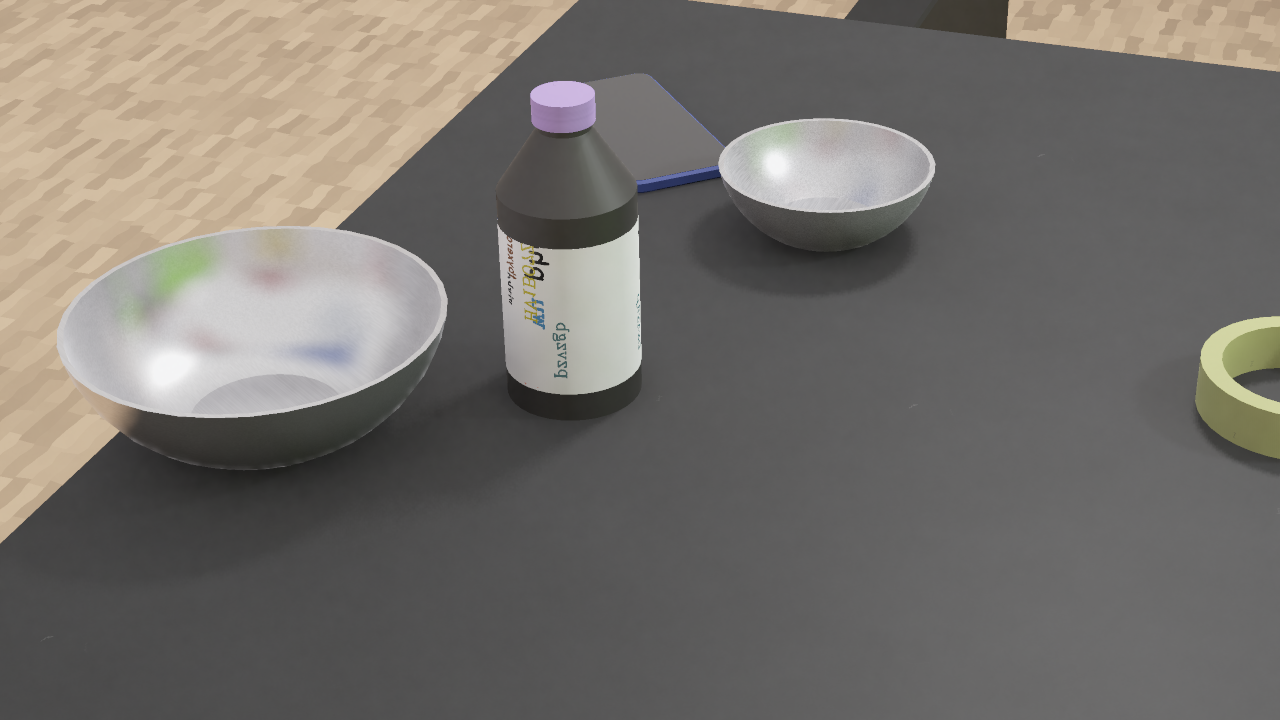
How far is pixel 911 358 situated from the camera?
111.9cm

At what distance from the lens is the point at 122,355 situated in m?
1.084

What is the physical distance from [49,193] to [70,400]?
1.660 feet

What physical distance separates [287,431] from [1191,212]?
1.815 feet

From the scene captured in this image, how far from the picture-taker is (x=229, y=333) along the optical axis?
112.2 centimetres

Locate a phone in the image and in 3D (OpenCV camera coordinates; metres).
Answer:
(653,133), at (0.008, -0.137, 1.337)

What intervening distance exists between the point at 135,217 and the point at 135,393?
163.2 centimetres

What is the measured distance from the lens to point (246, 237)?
112.5cm

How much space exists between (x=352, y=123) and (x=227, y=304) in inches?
70.08

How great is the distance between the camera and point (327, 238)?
3.686 feet

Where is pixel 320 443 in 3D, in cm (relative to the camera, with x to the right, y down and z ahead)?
(-14.5, 3.8, 100.2)

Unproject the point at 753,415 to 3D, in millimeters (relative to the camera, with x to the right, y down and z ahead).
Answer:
(55, 27, 1075)

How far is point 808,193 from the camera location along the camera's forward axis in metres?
1.267

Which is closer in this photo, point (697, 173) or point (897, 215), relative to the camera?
point (897, 215)

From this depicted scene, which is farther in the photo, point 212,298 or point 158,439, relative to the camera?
point 212,298

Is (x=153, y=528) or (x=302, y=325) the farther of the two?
(x=302, y=325)

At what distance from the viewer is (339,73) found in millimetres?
3017

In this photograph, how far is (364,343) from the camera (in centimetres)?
111.1
